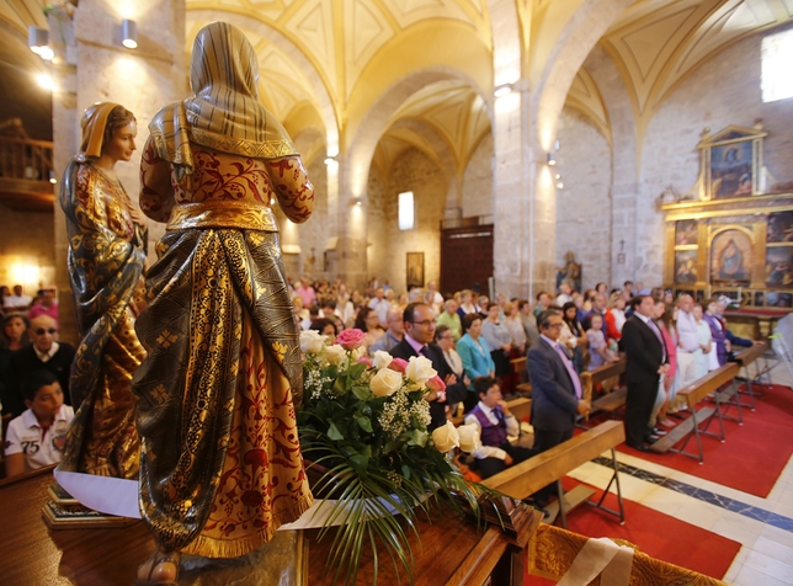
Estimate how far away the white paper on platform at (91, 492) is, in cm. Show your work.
Edge pixels: (53, 477), (138, 492)
Real span: about 34.7 cm
Apparent span = sqrt((138 - 53)^2 + (492 - 477)^2) = 86 px
Focal length: about 400 px
Depth = focal length * real span / apparent span = 400 * 34.7 / 86 = 161.4 cm
